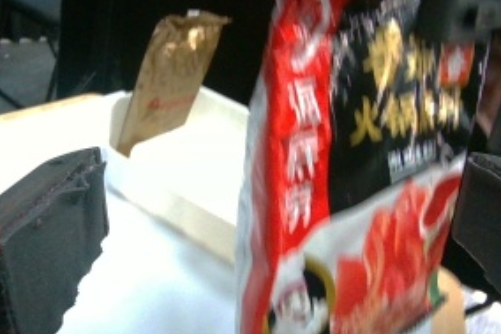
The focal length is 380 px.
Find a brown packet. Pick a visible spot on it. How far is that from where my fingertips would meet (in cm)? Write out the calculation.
Where the fingertips would meet: pixel (278, 179), depth ≈ 11.4 cm
Brown packet: pixel (180, 48), depth ≈ 34.4 cm
Forward = object depth - fingertip depth = 34.4 - 11.4 = 23.0 cm
Right of the fingertips ≈ -6.8 cm
Down from the fingertips ≈ -10.2 cm
Distance = √(forward² + right² + down²) = √(23.0² + (-6.8)² + (-10.2)²) = 26.1 cm
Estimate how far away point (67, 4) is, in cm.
129.8
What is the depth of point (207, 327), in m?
0.288
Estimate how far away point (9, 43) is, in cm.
224.5
